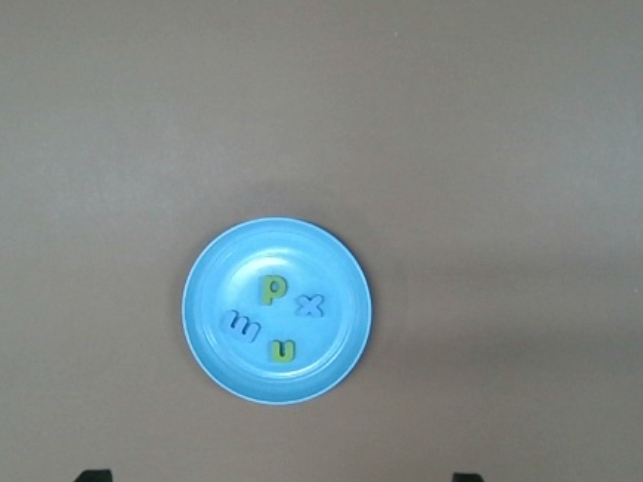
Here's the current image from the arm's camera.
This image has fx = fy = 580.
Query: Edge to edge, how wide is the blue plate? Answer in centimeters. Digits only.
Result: 19.8
